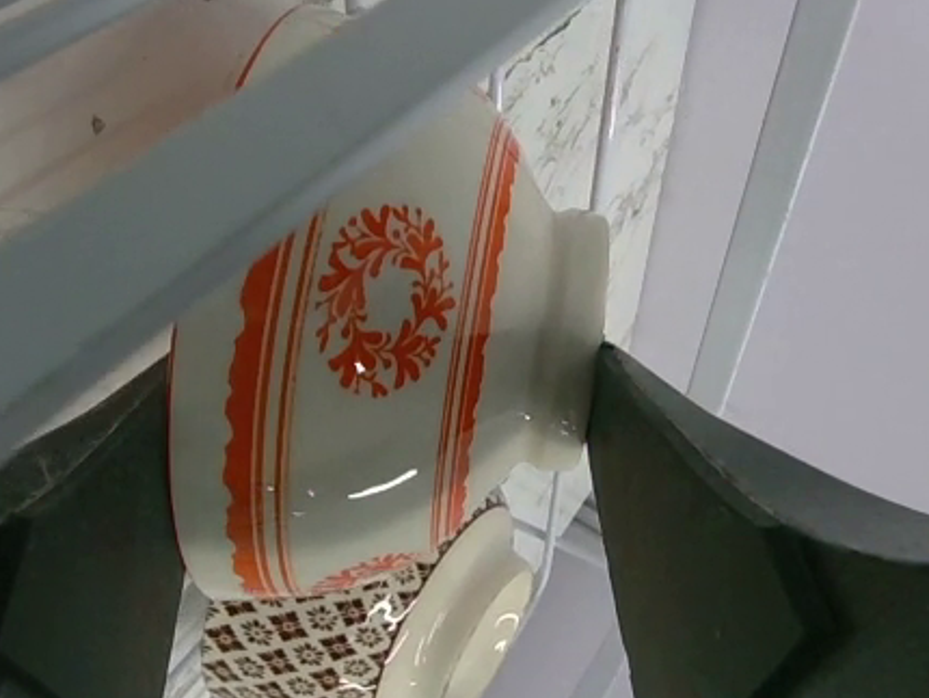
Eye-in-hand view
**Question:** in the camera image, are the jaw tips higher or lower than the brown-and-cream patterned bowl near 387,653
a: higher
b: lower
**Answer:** a

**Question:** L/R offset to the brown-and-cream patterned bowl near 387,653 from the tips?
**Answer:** Left by 0.3 centimeters.

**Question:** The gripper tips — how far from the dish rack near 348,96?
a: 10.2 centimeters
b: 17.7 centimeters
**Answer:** a

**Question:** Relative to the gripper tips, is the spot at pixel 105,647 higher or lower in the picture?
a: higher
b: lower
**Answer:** b

